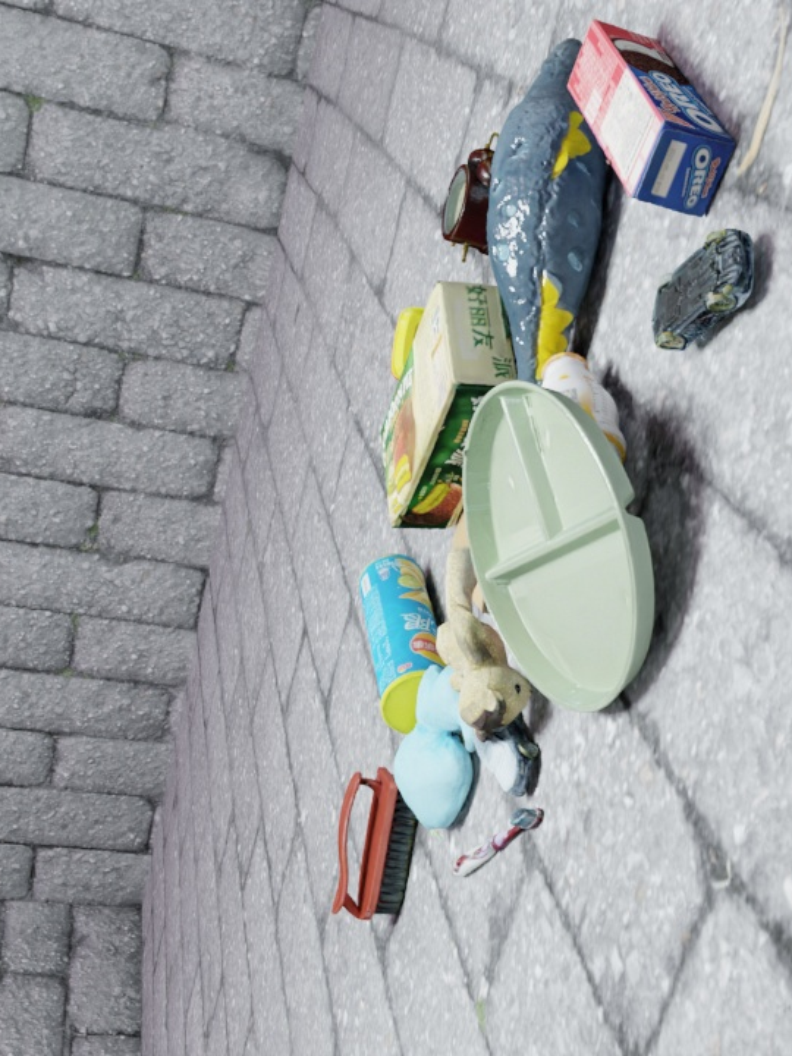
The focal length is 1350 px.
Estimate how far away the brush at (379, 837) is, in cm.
130.7
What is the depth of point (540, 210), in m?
1.027
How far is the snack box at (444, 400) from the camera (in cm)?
121.3
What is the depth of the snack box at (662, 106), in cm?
93.3
